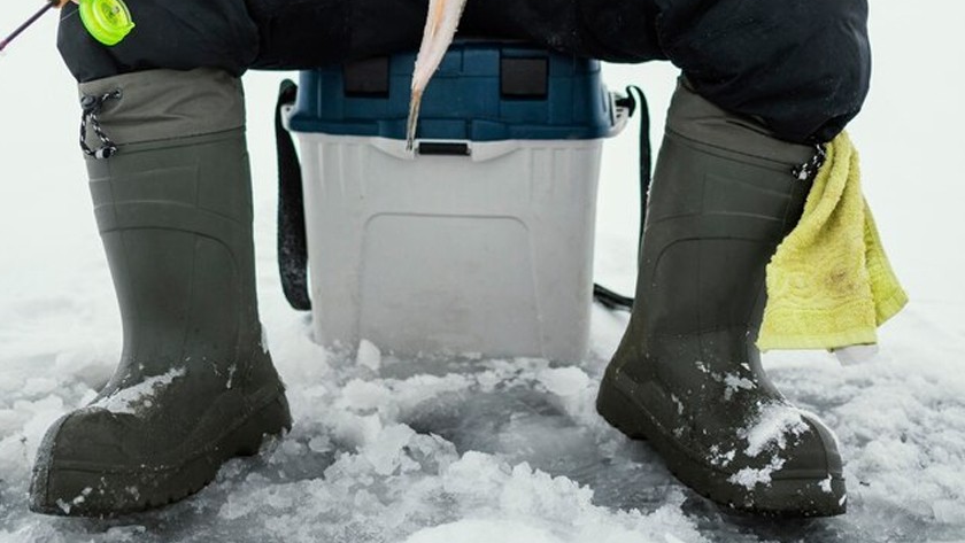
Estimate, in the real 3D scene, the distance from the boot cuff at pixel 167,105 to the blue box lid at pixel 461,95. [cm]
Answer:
37.3 cm
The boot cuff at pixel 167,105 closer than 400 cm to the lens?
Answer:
yes
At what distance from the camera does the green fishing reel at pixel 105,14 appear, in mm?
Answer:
1623 mm
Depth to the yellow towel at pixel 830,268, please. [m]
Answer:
1.641 m
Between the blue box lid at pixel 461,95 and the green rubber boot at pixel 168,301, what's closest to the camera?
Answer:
the green rubber boot
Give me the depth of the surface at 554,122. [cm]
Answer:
190.4 cm
